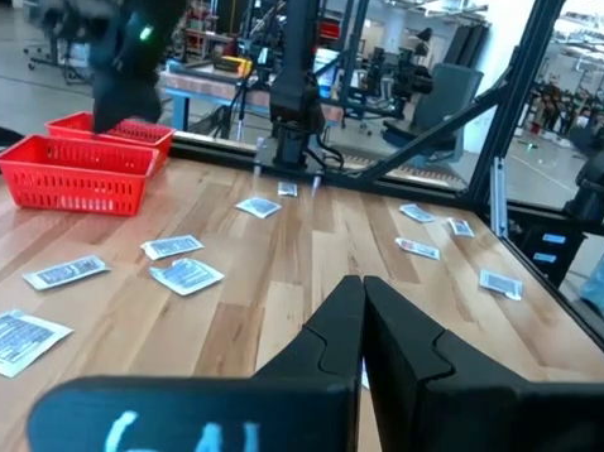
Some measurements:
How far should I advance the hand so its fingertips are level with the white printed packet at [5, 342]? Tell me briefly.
149 millimeters.
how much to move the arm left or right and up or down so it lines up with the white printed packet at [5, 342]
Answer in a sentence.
You'd go 245 millimeters left and 121 millimeters down.
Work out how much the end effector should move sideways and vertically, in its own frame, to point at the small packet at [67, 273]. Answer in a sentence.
Go 254 millimeters left and 111 millimeters down.
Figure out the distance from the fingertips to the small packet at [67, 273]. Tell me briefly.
368 millimeters away.
